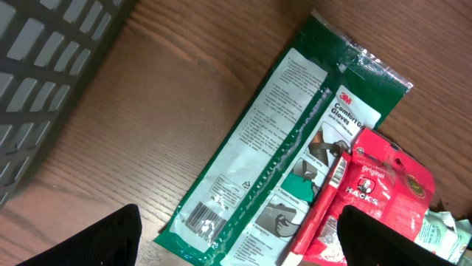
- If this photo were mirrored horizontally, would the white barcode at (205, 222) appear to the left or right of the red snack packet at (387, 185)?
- Right.
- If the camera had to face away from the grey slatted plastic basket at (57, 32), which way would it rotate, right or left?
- Right.
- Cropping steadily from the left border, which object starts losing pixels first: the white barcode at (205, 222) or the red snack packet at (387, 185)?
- The white barcode.
